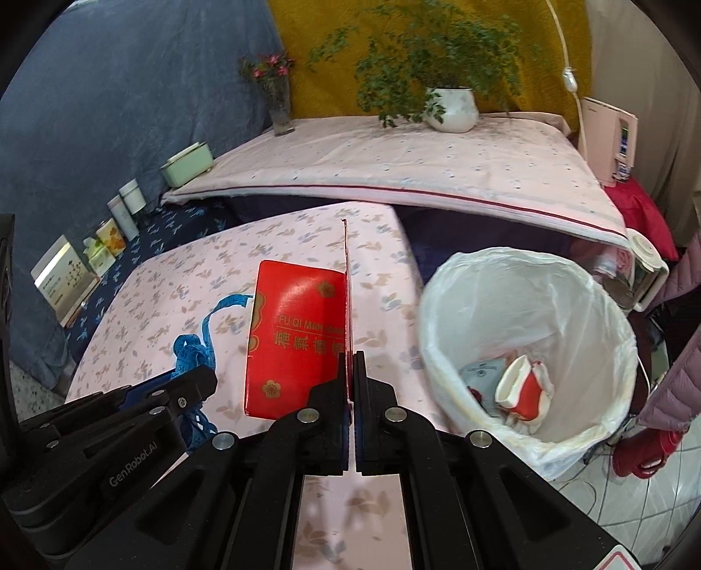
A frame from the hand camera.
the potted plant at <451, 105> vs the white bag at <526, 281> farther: potted plant
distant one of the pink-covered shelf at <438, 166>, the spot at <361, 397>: pink-covered shelf at <438, 166>
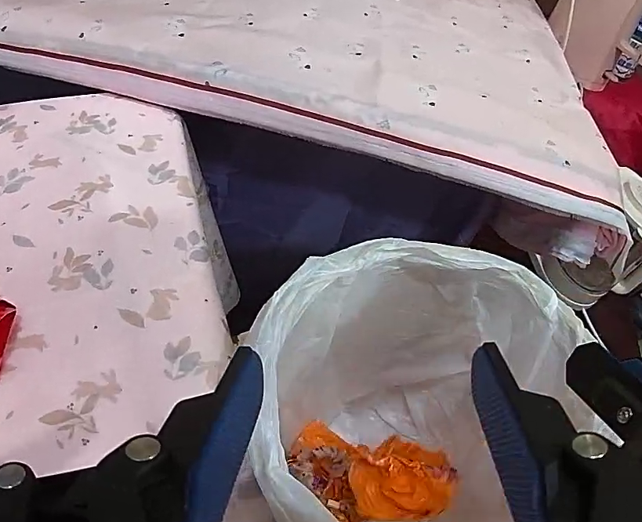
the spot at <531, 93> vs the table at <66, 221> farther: spot at <531, 93>
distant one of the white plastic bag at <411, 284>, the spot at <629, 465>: white plastic bag at <411, 284>
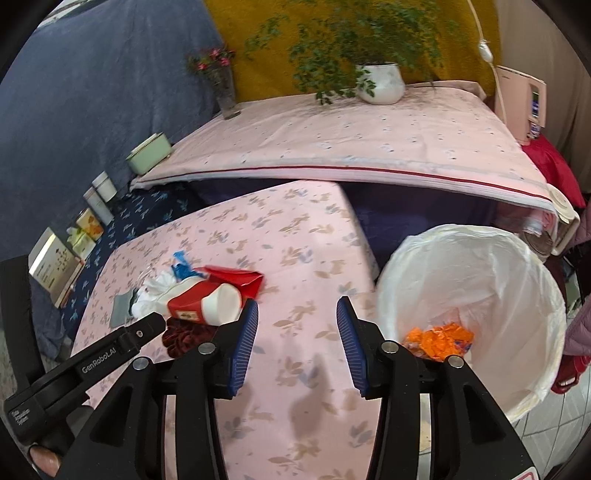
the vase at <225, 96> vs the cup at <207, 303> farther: vase
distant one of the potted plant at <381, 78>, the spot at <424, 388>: potted plant at <381, 78>
